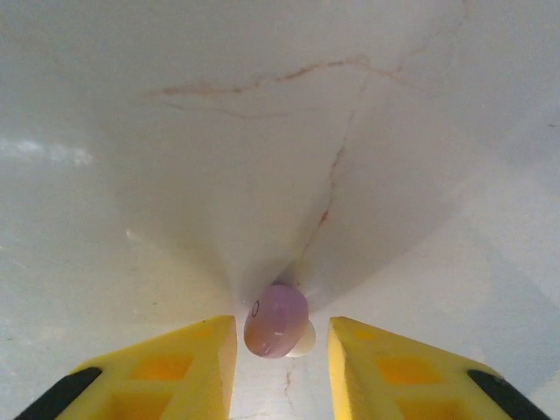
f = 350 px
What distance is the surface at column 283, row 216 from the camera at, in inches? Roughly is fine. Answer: It's roughly 3 in from the lens.
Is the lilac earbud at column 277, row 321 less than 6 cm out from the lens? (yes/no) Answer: No.
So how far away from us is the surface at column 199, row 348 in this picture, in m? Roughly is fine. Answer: 0.07 m from the camera.
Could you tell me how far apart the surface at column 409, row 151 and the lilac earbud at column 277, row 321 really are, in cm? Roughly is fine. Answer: 5 cm
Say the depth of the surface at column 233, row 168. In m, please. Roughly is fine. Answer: I'd estimate 0.07 m.
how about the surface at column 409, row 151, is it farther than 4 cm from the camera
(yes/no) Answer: Yes.
